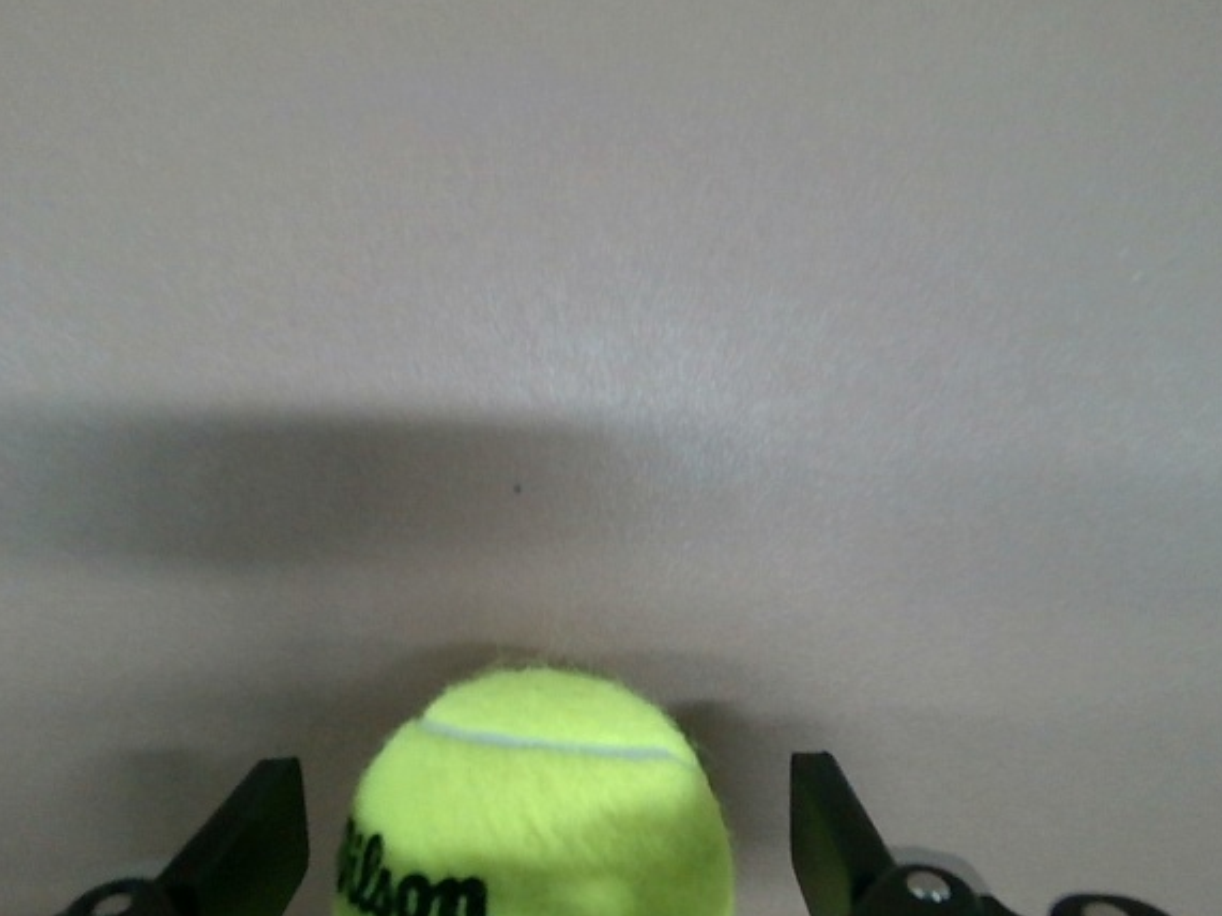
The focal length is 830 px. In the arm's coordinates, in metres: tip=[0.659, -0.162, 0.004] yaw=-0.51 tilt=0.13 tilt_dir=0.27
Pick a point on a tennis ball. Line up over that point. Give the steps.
Tennis ball: at (536, 840)
Where the gripper would land: (550, 780)
Gap right in the picture ≈ -0.004 m
Gap up in the picture ≈ 0.011 m (as if seen from straight overhead; perspective puts the point's pixel below the landing spot)
Picture right, in the arm's axes = (cos(yaw), sin(yaw)) = (cos(-0.51), sin(-0.51)) = (0.873, -0.488)
Picture up, in the arm's axes = (-sin(yaw), cos(yaw)) = (0.488, 0.873)
Move = gap right · picture right + gap up · picture up = -0.004 · (0.873, -0.488) + 0.011 · (0.488, 0.873) = (0.002, 0.012) m
Goal = tip + move = (0.659, -0.162) + (0.002, 0.012) = (0.661, -0.150) m
Length of the move = √(0.002² + 0.012²) = 0.012 m
Already lined up (within 0.02 m)? 0.012 < 0.02, so yes
